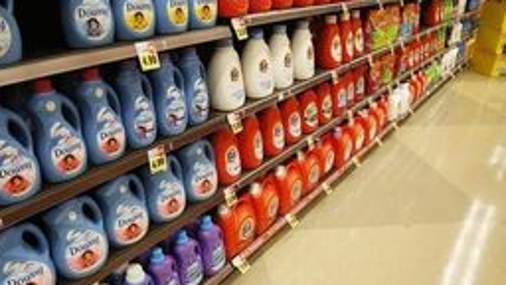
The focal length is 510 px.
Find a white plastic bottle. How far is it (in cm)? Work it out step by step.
Position in the image: (226, 78)
Edge pixels: (222, 40), (228, 109)
Apparent span = sqrt((228 - 222)^2 + (109 - 40)^2) = 69 px
True span: about 24.0 cm
Depth = focal length * true span / apparent span = 510 * 24.0 / 69 = 177.4 cm
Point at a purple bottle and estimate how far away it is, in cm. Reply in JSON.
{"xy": [165, 280], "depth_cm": 166.1}
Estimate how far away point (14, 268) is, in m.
1.254
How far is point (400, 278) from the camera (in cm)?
206.6
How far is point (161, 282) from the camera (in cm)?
165.5
